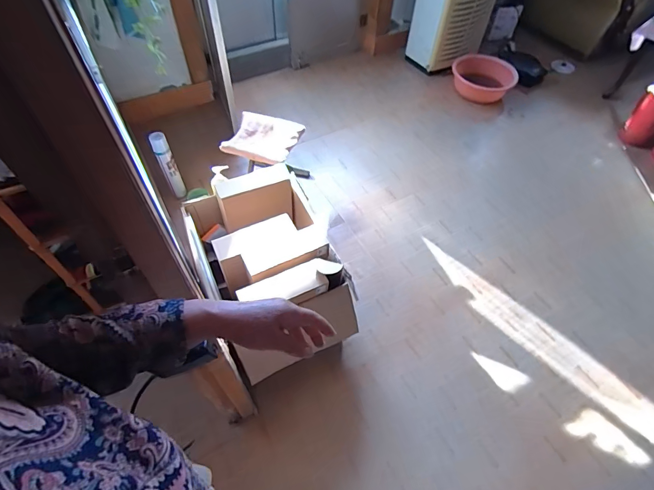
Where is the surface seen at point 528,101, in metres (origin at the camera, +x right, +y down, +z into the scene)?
(1.313, -0.933, 2.474)

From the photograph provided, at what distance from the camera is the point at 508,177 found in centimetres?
201.2

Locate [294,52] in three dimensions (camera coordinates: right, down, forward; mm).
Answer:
(-213, -1282, 2526)

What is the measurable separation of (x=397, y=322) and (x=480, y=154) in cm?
120.0

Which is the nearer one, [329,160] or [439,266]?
[439,266]

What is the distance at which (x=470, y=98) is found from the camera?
7.977ft

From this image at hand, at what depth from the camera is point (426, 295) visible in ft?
5.08

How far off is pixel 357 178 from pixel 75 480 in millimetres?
1813

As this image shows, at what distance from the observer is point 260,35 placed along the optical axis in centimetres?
226.7

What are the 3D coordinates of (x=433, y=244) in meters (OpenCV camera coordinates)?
(0.479, -0.003, 1.706)

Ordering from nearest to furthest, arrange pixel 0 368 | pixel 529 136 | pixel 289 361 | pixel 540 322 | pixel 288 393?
pixel 0 368 < pixel 289 361 < pixel 288 393 < pixel 540 322 < pixel 529 136

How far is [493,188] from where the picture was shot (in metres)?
1.95

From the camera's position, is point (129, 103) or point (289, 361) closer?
point (289, 361)

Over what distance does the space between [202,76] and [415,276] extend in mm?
1507

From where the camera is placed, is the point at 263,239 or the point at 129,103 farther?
the point at 129,103

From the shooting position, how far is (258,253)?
1.20 metres

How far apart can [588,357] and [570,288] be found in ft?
0.97

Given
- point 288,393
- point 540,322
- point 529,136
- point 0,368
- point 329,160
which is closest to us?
point 0,368

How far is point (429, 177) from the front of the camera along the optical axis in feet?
6.49

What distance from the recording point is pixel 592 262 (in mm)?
1694

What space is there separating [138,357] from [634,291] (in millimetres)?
1933

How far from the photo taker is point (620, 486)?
121.7 centimetres

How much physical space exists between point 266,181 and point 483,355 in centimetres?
102.0
